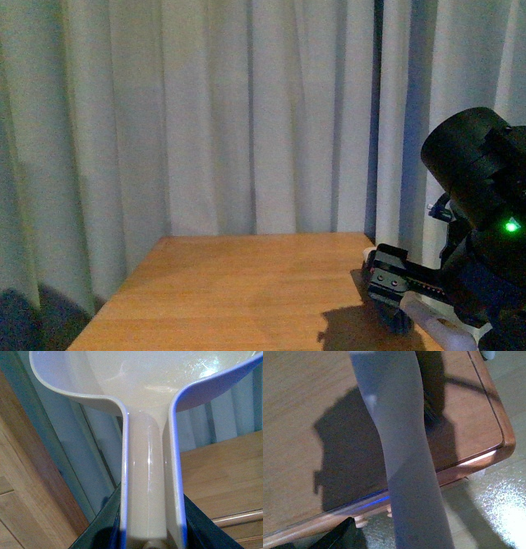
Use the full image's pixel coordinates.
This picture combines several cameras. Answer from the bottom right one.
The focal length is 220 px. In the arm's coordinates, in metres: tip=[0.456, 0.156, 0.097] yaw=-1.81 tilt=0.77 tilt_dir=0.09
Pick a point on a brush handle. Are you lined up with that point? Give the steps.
Brush handle: pixel (410, 485)
Where the gripper would land if it went straight down: (443, 526)
Error right in the picture ≈ -0.014 m
Error up in the picture ≈ 0.018 m
Picture right, in the arm's axes = (cos(yaw), sin(yaw)) = (cos(-1.81), sin(-1.81)) = (-0.237, -0.972)
Picture up, in the arm's axes = (-sin(yaw), cos(yaw)) = (0.972, -0.237)
Move = error right × picture right + error up × picture up = -0.014 × (-0.237, -0.972) + 0.018 × (0.972, -0.237) = (0.021, 0.009) m
New position = tip + move = (0.456, 0.156) + (0.021, 0.009) = (0.477, 0.165) m
Distance to move = √(0.021² + 0.009²) = 0.023 m
Lined up (within 0.02 m)? 0.023 ≥ 0.02, so no
